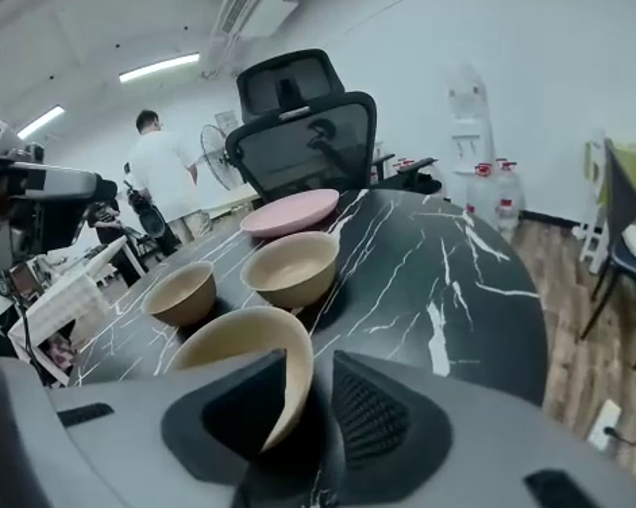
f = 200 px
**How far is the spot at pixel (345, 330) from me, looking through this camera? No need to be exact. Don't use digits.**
Eighteen centimetres

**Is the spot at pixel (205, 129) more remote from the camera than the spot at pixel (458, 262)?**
Yep

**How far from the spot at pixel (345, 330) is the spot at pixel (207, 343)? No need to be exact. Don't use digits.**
Twelve centimetres

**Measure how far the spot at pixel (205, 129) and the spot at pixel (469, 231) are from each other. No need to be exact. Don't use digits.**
Four hundred eighty-one centimetres

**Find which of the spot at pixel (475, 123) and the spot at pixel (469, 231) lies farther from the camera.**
The spot at pixel (475, 123)

